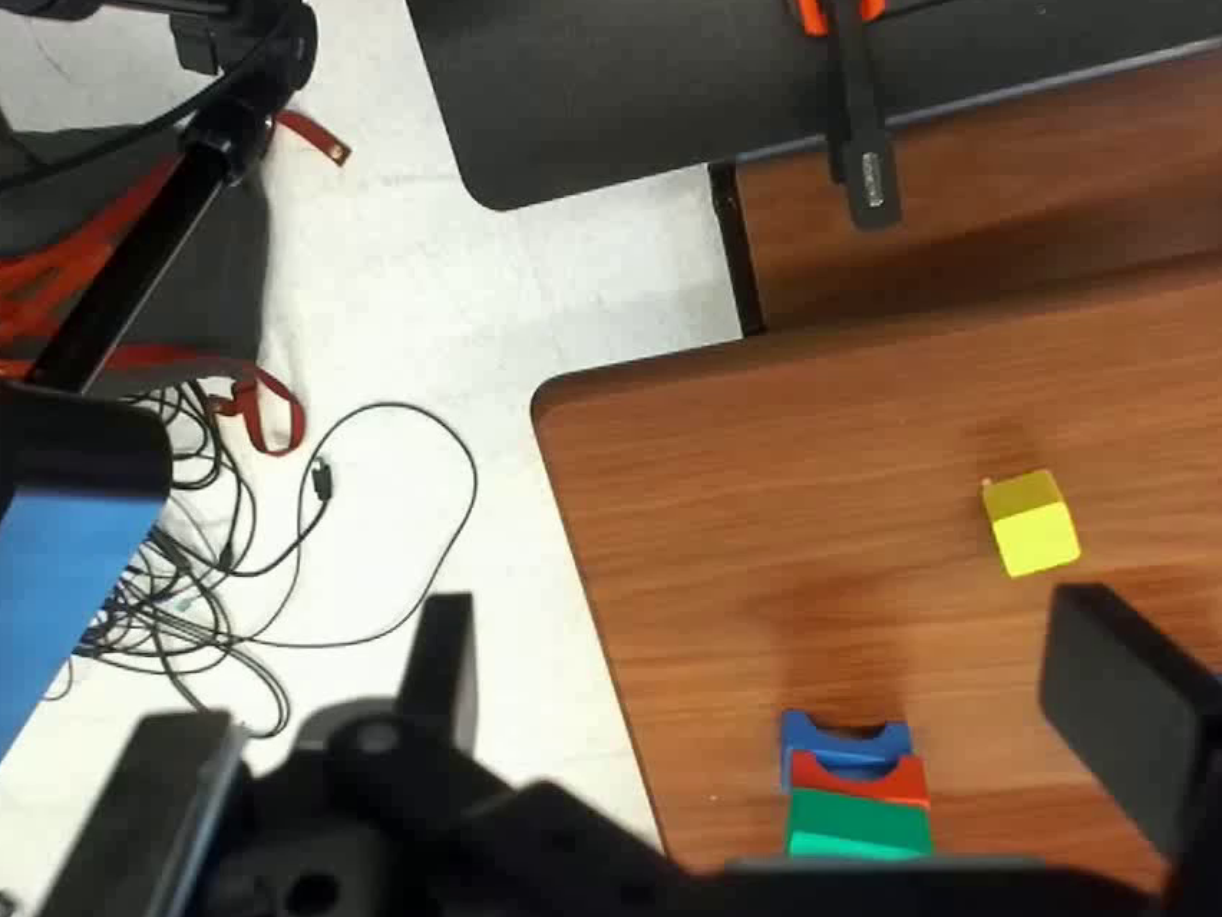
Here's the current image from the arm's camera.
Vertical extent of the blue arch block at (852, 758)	32 millimetres
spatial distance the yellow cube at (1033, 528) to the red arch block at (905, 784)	137 millimetres
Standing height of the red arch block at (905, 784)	57 millimetres
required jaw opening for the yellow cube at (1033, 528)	31 millimetres
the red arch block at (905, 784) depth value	493 millimetres
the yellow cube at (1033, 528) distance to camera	441 millimetres
